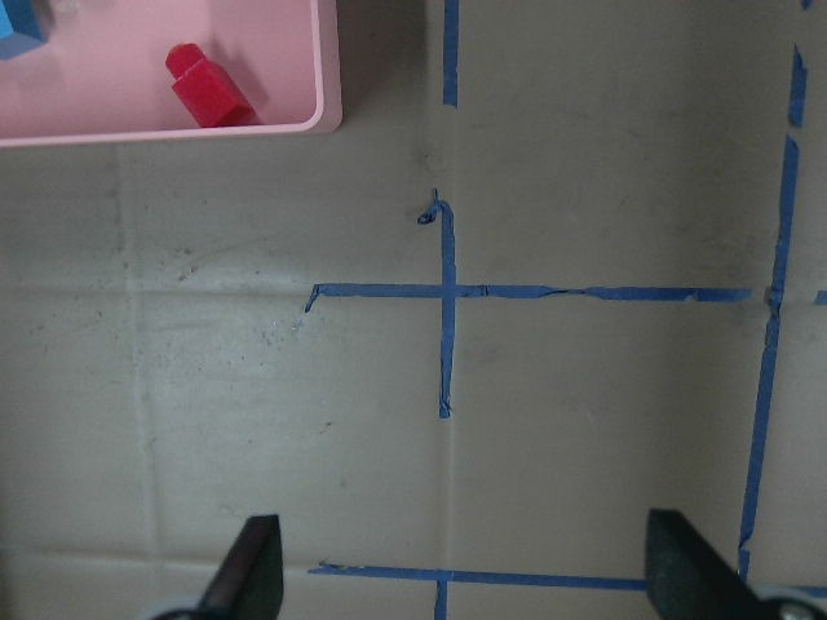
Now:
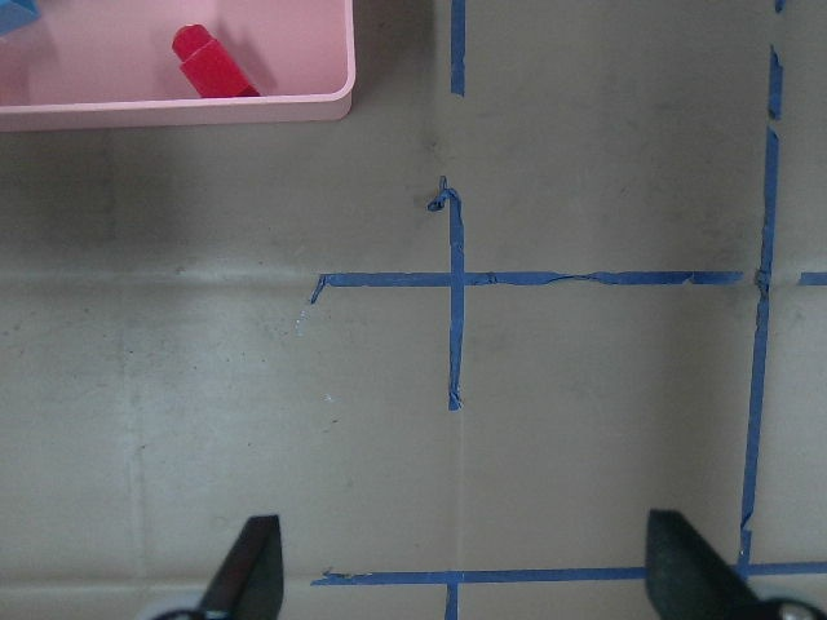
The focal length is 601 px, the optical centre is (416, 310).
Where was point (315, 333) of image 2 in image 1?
[310, 341]
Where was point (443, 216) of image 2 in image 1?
[435, 228]
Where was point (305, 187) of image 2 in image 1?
[299, 199]
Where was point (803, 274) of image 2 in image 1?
[819, 293]
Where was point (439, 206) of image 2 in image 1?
[431, 218]
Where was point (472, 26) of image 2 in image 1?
[465, 33]
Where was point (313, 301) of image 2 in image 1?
[307, 310]
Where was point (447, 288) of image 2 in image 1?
[438, 300]
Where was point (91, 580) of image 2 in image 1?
[112, 555]
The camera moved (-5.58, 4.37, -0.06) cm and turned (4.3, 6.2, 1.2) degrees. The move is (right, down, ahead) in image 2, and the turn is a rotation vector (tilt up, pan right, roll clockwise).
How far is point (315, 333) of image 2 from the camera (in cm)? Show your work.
Same point in image 1: (310, 341)
Lens distortion: small
Corrected for the turn = (310, 341) rotated by (-4.3, -6.2, -1.2) degrees = (242, 391)
Parallax in x = 242 - 315 = -73 px
Pixels from centre = 242 - 416 = -174 px
Depth = (focal length · move right - pixels from centre · move ahead) / parallax = (601 · (-5.58) - (-174) · (-0.06)) / (-73) = (-3353.58 - 10.44) / (-73) = -3364.02 / (-73) = 46.1 cm
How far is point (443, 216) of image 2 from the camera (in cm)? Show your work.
Same point in image 1: (435, 228)
Lens distortion: small
Corrected for the turn = (435, 228) rotated by (-4.3, -6.2, -1.2) degrees = (369, 274)
Parallax in x = 369 - 443 = -74 px
Pixels from centre = 369 - 416 = -47 px
Depth = (focal length · move right - pixels from centre · move ahead) / parallax = (601 · (-5.58) - (-47) · (-0.06)) / (-74) = (-3353.58 - 2.82) / (-74) = -3356.4 / (-74) = 45.4 cm
